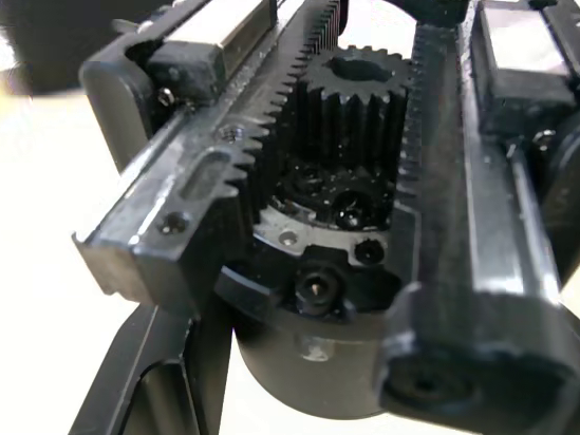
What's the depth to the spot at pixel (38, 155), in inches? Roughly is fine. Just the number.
12

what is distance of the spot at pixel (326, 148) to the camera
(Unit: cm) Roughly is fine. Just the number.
8

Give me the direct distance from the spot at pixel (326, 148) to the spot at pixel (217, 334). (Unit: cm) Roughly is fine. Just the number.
4

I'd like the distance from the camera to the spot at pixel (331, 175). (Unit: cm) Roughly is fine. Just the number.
7

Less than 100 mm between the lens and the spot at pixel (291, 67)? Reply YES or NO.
YES

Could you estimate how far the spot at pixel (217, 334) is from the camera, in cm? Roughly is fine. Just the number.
7

